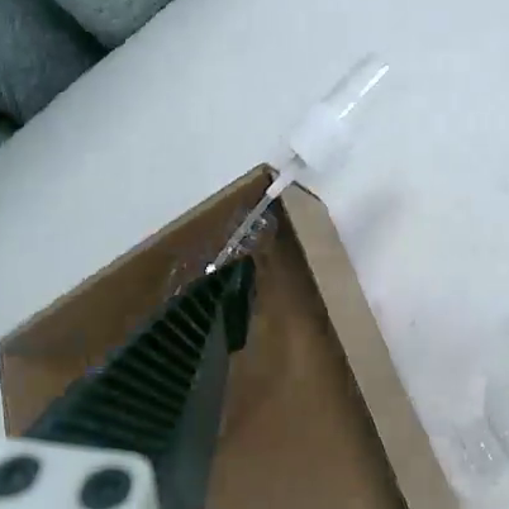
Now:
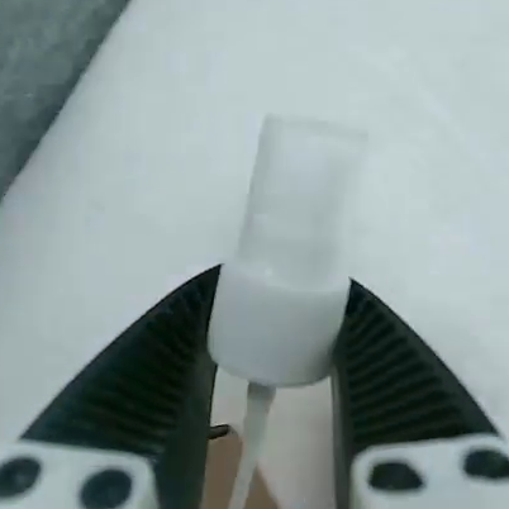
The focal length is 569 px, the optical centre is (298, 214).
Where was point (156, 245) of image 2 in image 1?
[276, 84]
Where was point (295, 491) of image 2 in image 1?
[353, 256]
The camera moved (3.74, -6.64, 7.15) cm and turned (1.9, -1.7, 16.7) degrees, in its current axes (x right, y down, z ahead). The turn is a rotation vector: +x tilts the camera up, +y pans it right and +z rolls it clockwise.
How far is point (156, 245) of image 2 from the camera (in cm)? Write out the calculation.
Same point in image 1: (276, 84)
Lens distortion: small
Corrected for the turn = (276, 84) rotated by (-1.9, 1.7, -16.7) degrees = (259, 113)
Parallax in y = 113 - 245 = -132 px
Pixels from centre = 113 - 214 = -101 px
Depth = (focal length * move down - pixels from centre * move ahead) / parallax = (569 * (-6.64) - (-101) * 7.15) / (-132) = (-3778.16 - (-722.15)) / (-132) = -3056.01 / (-132) = 23.2 cm
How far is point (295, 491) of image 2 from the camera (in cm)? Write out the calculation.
Same point in image 1: (353, 256)
Lens distortion: small
Corrected for the turn = (353, 256) rotated by (-1.9, 1.7, -16.7) degrees = (383, 255)
Parallax in y = 255 - 491 = -236 px
Pixels from centre = 255 - 214 = 41 px
Depth = (focal length * move down - pixels from centre * move ahead) / parallax = (569 * (-6.64) - 41 * 7.15) / (-236) = (-3778.16 - 293.15) / (-236) = -4071.31 / (-236) = 17.3 cm
